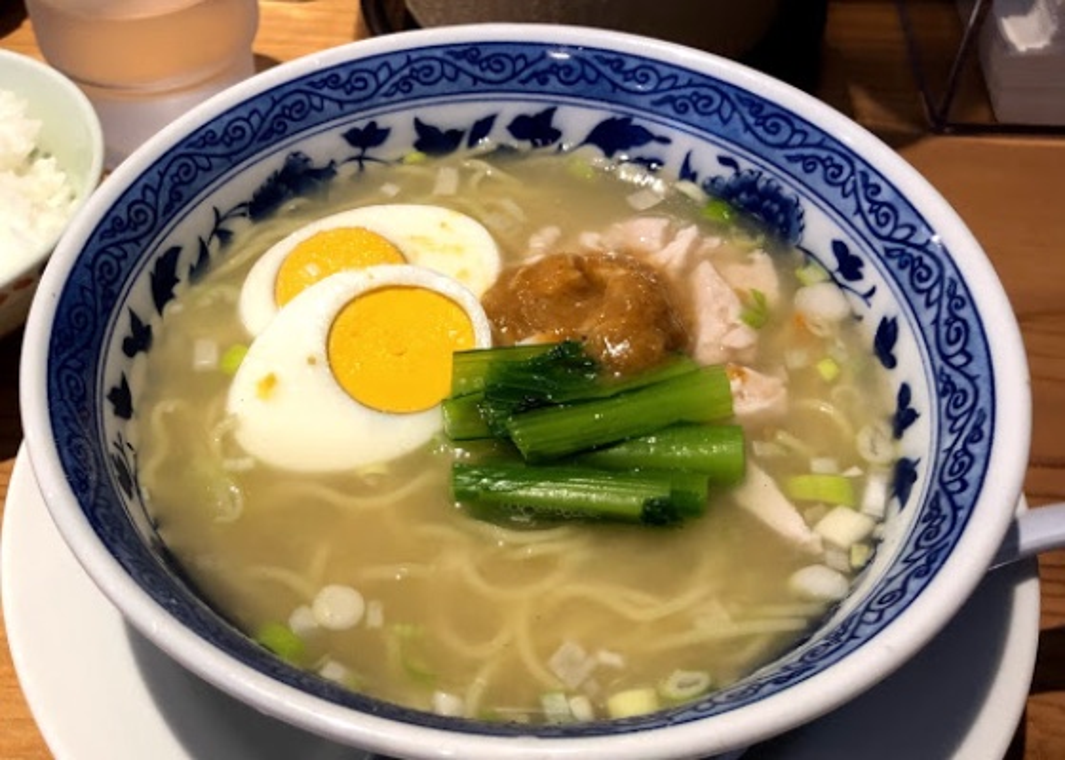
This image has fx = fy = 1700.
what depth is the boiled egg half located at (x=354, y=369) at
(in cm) 34 centimetres
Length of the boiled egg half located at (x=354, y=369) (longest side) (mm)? 55 millimetres
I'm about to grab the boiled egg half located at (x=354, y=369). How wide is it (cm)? 4 centimetres
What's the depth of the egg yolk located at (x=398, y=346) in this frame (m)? 0.34 metres
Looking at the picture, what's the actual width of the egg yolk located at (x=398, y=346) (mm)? 29 millimetres
